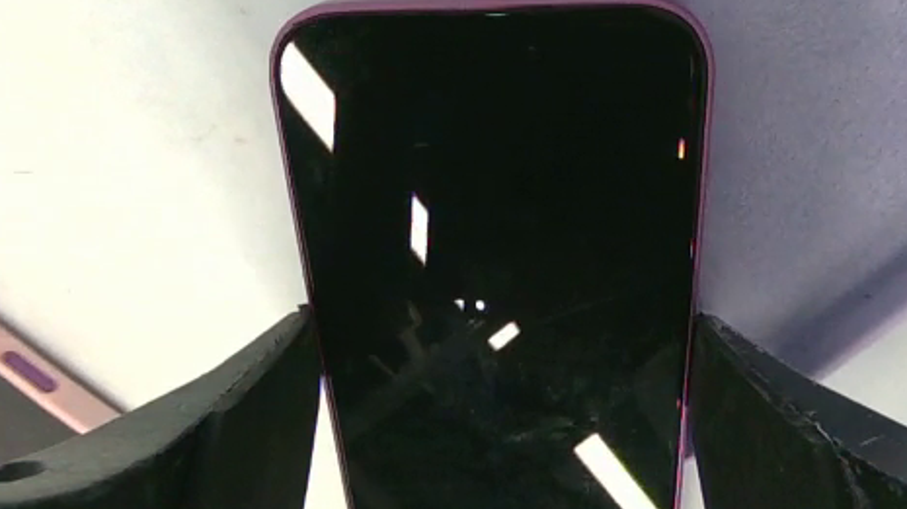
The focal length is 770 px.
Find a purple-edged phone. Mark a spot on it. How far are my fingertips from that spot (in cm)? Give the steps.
Where the fingertips would meet: at (507, 330), depth ≈ 14.9 cm
Purple-edged phone: at (494, 155), depth ≈ 12.4 cm
Ahead = object depth − fingertip depth = 12.4 − 14.9 = -2.5 cm
Right of the fingertips ≈ -0.2 cm
Down from the fingertips ≈ -3.1 cm
Distance = √(ahead² + right² + down²) = √((-2.5)² + (-0.2)² + (-3.1)²) = 4.0 cm
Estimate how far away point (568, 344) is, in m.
0.137
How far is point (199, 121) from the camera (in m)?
0.173
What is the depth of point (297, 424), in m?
0.127
